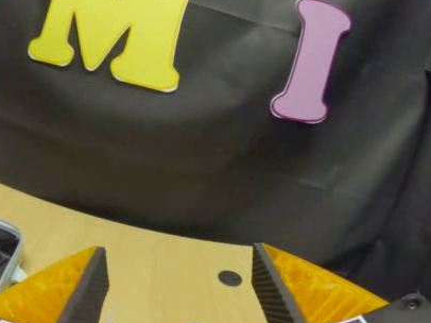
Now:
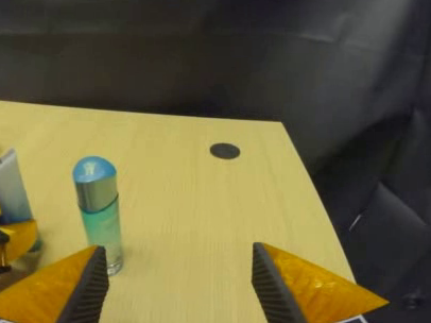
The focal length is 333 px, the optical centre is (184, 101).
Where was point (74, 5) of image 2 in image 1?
[107, 126]
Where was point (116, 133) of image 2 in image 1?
[134, 248]
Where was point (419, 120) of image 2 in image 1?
[379, 247]
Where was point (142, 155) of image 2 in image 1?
[157, 273]
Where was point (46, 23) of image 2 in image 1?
[72, 134]
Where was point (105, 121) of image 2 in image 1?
[116, 237]
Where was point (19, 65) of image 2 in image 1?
[33, 158]
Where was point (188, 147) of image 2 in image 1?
[199, 270]
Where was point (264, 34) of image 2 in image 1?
[272, 180]
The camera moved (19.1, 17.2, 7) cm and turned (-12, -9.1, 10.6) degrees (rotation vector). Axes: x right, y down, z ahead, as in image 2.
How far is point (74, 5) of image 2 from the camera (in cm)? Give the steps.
In image 1: (107, 126)
Lens distortion: too large to triangulate
Depth by eye ~ 69.2 cm
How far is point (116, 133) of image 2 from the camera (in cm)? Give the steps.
In image 1: (134, 248)
Lens distortion: too large to triangulate
Depth by eye ~ 67.4 cm
